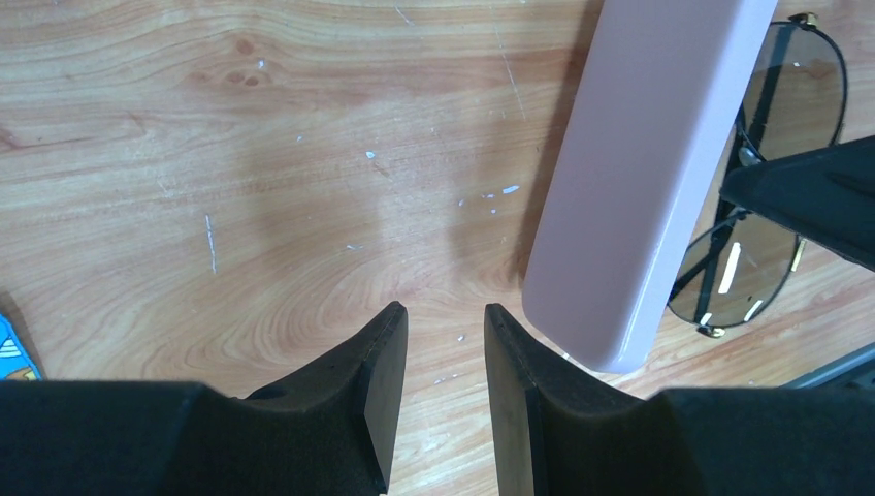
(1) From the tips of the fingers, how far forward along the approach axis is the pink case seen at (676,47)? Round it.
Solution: 7 cm.
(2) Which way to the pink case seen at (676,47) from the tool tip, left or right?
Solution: Right.
